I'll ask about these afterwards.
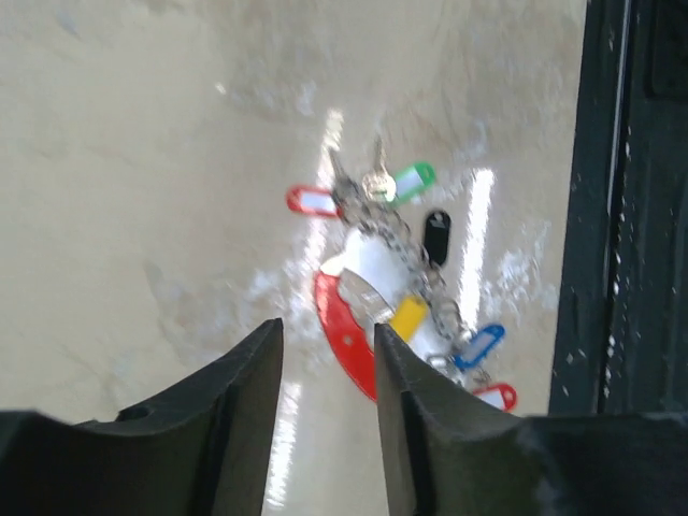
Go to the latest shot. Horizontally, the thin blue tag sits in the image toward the right.
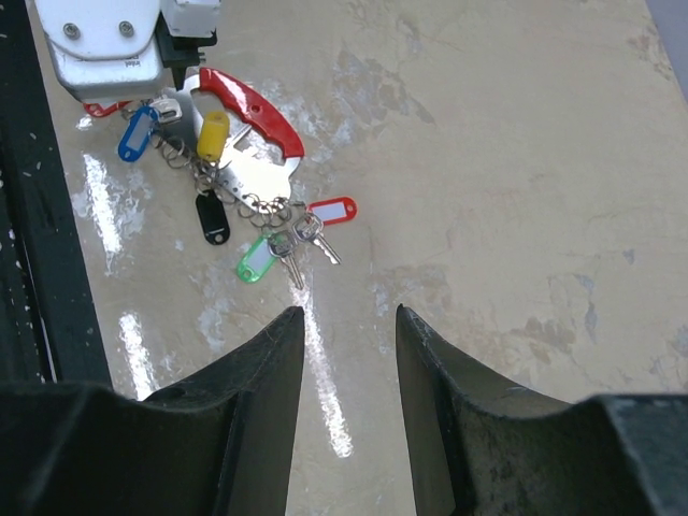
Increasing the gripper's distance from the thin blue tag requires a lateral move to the right.
